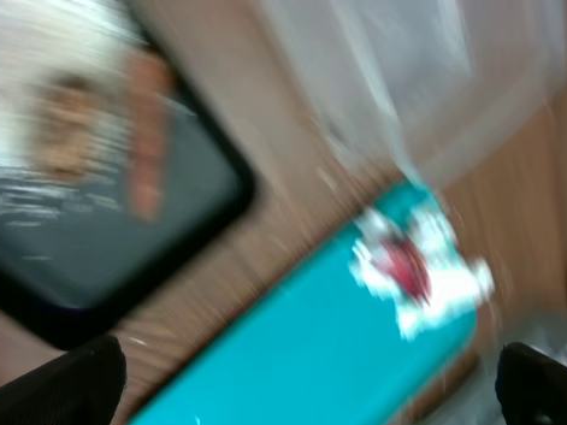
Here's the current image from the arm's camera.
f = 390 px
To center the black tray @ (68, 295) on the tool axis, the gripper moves 184 mm left and 109 mm down.
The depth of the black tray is 293 mm.
